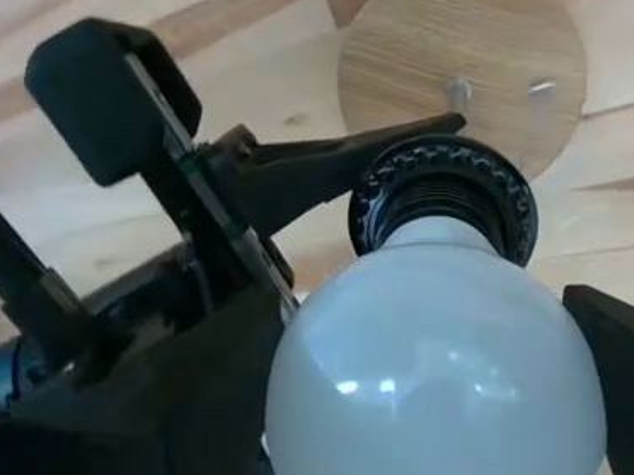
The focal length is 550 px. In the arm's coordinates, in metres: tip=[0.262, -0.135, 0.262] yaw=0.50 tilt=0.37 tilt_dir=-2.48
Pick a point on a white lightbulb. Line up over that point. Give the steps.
White lightbulb: at (433, 390)
Going straight down, the gripper lands at: (558, 89)
Gap right in the picture ≈ 0.007 m, after correcting for the viewing angle (in raw pixels, the point is left of the landing spot)
Gap up in the picture ≈ 0.006 m, after correcting for the viewing angle (in raw pixels, the point is below the landing spot)
Picture right, in the arm's axes = (cos(yaw), sin(yaw)) = (cos(0.50), sin(0.50)) = (0.878, 0.479)
Picture up, in the arm's axes = (-sin(yaw), cos(yaw)) = (-0.479, 0.878)
Move = gap right × picture right + gap up × picture up = 0.007 × (0.878, 0.479) + 0.006 × (-0.479, 0.878) = (0.003, 0.009) m
New position = tip + move = (0.262, -0.135) + (0.003, 0.009) = (0.265, -0.126) m
Distance to move = √(0.003² + 0.009²) = 0.009 m
Lined up to begin with (within 0.02 m)? 0.009 < 0.02, so yes
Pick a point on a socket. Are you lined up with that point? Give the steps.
Socket: at (442, 205)
Going straight down, the gripper lands at: (558, 89)
Gap right in the picture ≈ -0.011 m
Gap up in the picture ≈ 0.006 m, after correcting for the viewing angle (in raw pixels, the point is below the landing spot)
Picture right, in the arm's axes = (cos(yaw), sin(yaw)) = (cos(0.50), sin(0.50)) = (0.878, 0.479)
Picture up, in the arm's axes = (-sin(yaw), cos(yaw)) = (-0.479, 0.878)
Move = gap right × picture right + gap up × picture up = -0.011 × (0.878, 0.479) + 0.006 × (-0.479, 0.878) = (-0.013, 0.000) m
New position = tip + move = (0.262, -0.135) + (-0.013, 0.000) = (0.249, -0.135) m
Distance to move = √((-0.013)² + 0.000²) = 0.013 m
Lined up (within 0.02 m)? 0.013 < 0.02, so yes
